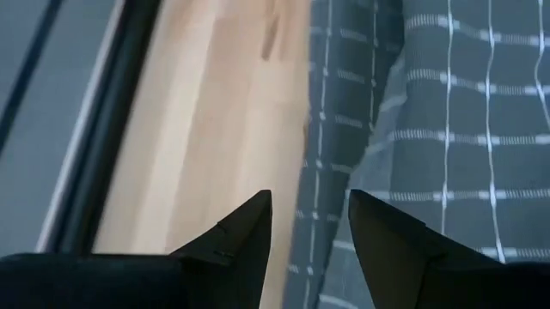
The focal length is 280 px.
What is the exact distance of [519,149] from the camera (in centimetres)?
17.1

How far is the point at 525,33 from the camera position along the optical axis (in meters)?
0.187

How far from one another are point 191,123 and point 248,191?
69mm

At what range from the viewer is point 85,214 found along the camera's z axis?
0.189 meters

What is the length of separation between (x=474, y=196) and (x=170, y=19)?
0.260 metres

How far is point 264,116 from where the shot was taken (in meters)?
0.201

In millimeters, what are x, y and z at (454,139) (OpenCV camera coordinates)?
(107, -11, 167)

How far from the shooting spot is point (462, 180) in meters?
0.164

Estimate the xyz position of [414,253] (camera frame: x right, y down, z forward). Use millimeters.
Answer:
(30, 21, 60)

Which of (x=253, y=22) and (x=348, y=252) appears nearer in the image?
(x=348, y=252)

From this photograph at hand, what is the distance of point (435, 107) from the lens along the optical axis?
166 mm

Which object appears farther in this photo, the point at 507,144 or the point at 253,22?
the point at 253,22

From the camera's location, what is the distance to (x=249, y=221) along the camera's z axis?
0.077 metres

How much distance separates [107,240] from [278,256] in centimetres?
11.9

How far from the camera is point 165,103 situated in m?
0.214

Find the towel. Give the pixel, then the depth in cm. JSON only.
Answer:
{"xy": [447, 129], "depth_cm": 16.7}

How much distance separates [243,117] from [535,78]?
0.197 meters
